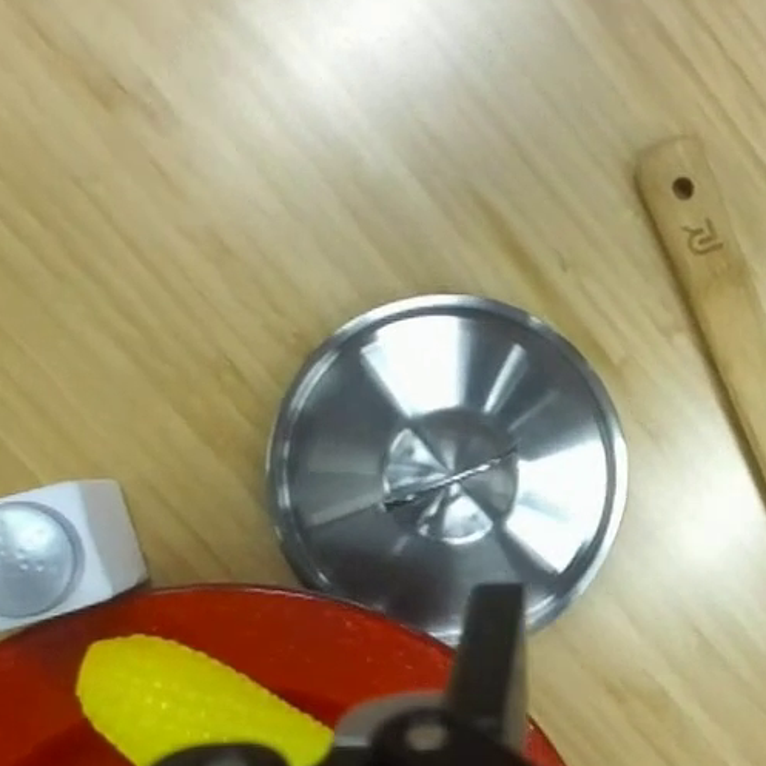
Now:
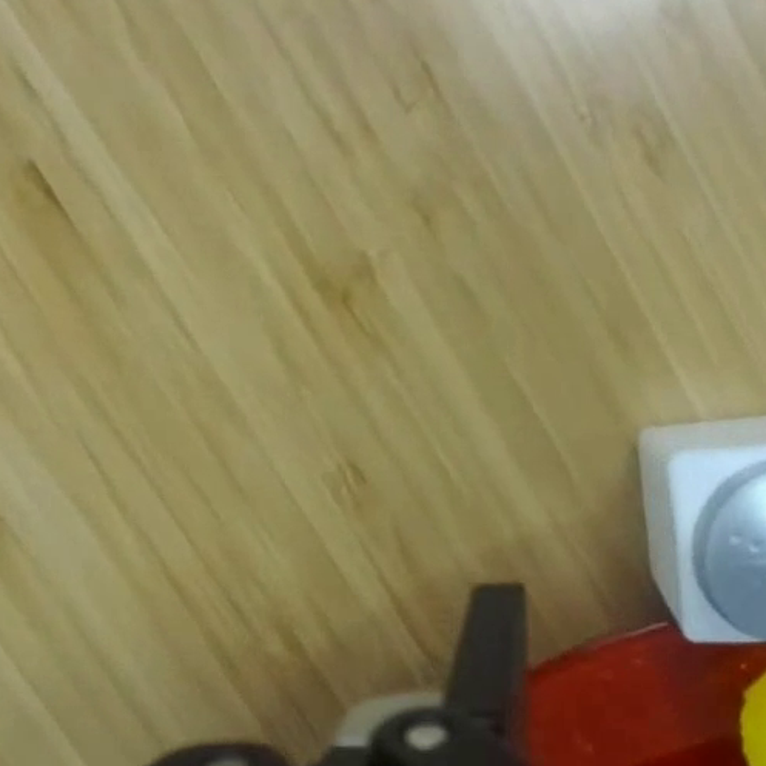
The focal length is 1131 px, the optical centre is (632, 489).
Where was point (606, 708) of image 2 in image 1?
[6, 704]
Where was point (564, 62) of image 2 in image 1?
out of view
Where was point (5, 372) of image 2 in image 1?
out of view
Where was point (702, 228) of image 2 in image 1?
[22, 366]
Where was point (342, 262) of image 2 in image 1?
out of view
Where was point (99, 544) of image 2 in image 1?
out of view
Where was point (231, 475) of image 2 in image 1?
out of view
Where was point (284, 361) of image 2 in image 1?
out of view
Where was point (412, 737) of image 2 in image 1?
on the gripper
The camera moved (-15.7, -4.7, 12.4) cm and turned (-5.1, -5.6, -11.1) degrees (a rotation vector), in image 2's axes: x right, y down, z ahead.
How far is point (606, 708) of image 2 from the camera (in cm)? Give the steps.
In image 1: (6, 704)
Lens distortion: small
With the camera's turn undone = (6, 704) rotated by (5.1, 5.6, 11.1) degrees = (129, 487)
Parallax in x = 129 - 606 = -477 px
Pixels from centre = 129 - 632 = -503 px
Depth = (focal length · move right - pixels from centre · move ahead) / parallax = (1131 · (-15.7) - (-503) · 12.4) / (-477) = (-17756.7 - (-6237.2)) / (-477) = -11519.5 / (-477) = 24.1 cm
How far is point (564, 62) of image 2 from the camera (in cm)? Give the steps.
In image 1: out of view, so can't triangulate
Depth ≈ 23.3 cm
